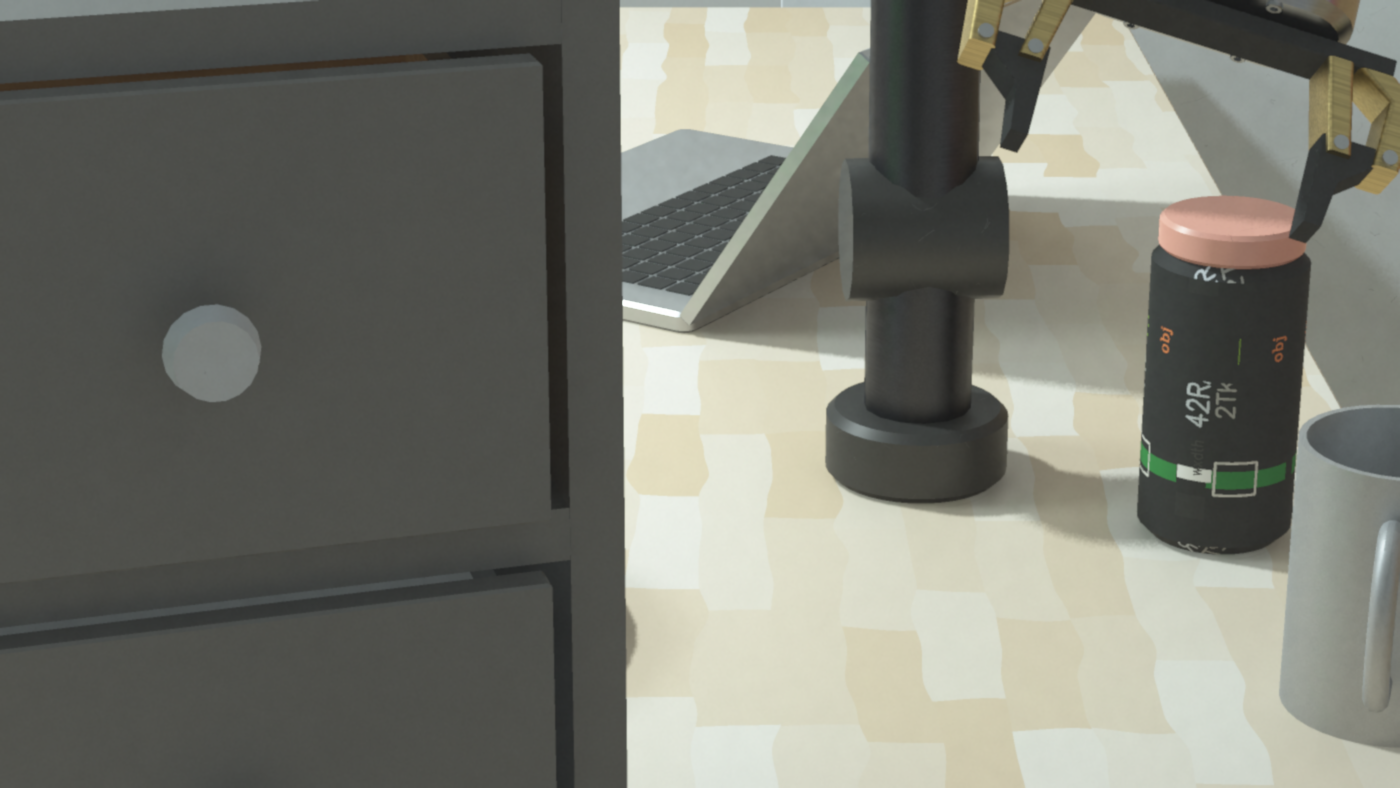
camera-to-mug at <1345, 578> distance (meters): 1.14
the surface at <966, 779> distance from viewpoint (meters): 1.13
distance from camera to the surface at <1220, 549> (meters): 1.33
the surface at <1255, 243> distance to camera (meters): 1.28
